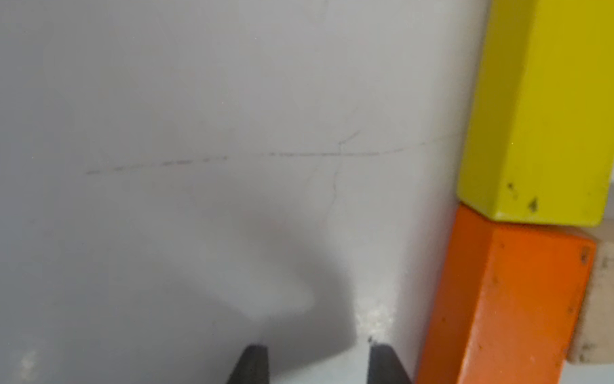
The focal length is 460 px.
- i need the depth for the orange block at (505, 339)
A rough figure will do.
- 10 centimeters.
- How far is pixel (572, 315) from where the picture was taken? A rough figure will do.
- 11 centimeters.
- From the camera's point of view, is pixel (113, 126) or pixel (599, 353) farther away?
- Pixel (599, 353).
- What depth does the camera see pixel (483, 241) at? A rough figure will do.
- 10 centimeters.
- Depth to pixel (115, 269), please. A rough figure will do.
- 9 centimeters.
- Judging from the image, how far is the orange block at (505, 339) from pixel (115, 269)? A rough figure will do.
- 8 centimeters.
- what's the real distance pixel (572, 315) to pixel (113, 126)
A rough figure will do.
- 10 centimeters.
